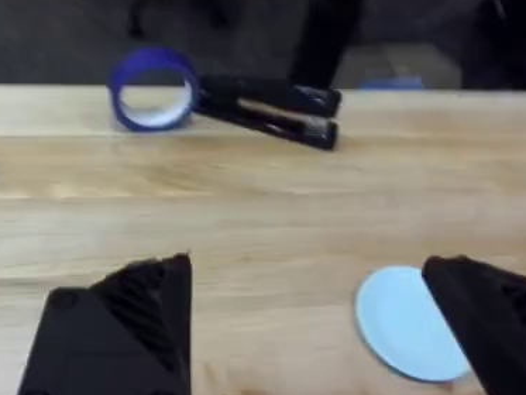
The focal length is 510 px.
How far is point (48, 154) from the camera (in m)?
0.56
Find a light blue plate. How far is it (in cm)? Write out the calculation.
Location: (404, 329)
Edge pixels: (375, 273), (431, 382)
Apparent span = √((431 − 375)² + (382 − 273)²) = 123 px
Physical span ≈ 10.9 cm
Distance from the camera = focal length × physical span / apparent span = 510 × 10.9 / 123 = 45.2 cm
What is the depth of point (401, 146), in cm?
62.7
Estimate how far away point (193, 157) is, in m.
0.58
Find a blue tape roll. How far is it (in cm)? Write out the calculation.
Location: (150, 59)
Edge pixels: (153, 47), (153, 130)
Apparent span = 130 − 47 = 83 px
Physical span ≈ 9.2 cm
Distance from the camera = focal length × physical span / apparent span = 510 × 9.2 / 83 = 56.5 cm
